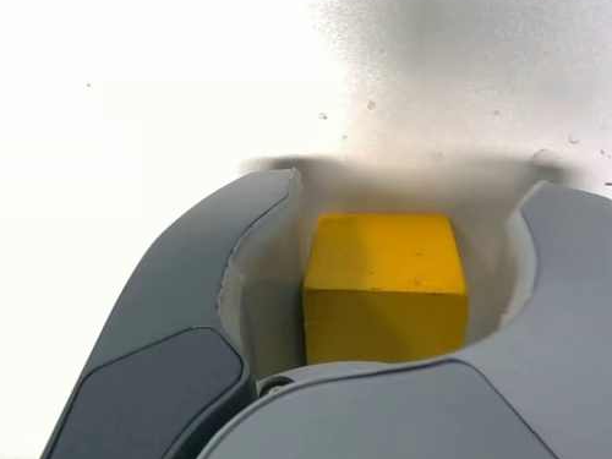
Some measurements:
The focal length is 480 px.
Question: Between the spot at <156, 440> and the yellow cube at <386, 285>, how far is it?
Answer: They're about 70 millimeters apart.

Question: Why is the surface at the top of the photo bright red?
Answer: It isn't red; the surface is white and pale grey.

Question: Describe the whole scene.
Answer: A grey gripper reaches in from the bottom of the photo, with a yellow block between its fingers. Behind it is a pale surface with a few small specks, very brightly lit on the left and greyer towards the upper right.

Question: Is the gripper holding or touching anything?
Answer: A yellow block sits between the gripper's fingers, but it's not clear whether they are touching it.

